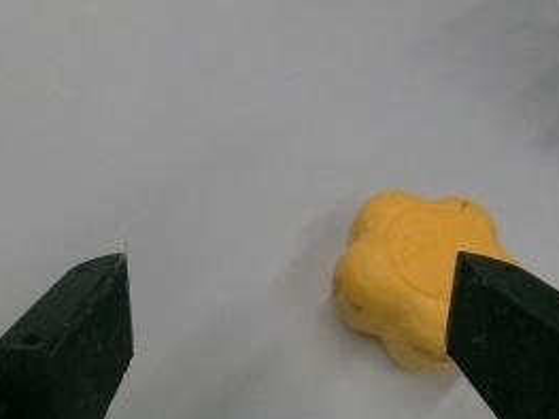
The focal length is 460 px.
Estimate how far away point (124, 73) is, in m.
0.250
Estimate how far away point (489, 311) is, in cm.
8.5
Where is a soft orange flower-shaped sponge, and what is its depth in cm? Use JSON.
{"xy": [411, 273], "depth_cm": 14.8}
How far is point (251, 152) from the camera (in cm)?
22.1
